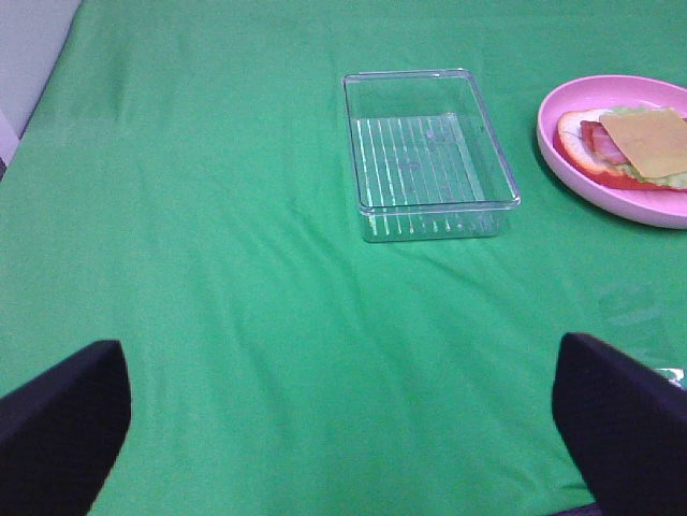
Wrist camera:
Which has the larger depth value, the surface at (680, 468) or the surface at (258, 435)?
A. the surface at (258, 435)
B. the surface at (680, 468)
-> A. the surface at (258, 435)
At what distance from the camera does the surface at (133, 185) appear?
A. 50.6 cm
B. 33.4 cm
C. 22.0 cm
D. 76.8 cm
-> A. 50.6 cm
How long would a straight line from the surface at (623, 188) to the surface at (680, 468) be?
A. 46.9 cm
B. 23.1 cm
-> A. 46.9 cm
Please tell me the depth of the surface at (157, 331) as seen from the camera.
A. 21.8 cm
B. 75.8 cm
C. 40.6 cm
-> C. 40.6 cm
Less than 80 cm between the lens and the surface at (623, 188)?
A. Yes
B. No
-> A. Yes
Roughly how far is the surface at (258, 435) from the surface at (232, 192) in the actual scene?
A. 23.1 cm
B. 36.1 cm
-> A. 23.1 cm
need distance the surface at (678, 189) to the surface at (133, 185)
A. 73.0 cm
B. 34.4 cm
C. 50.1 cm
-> C. 50.1 cm
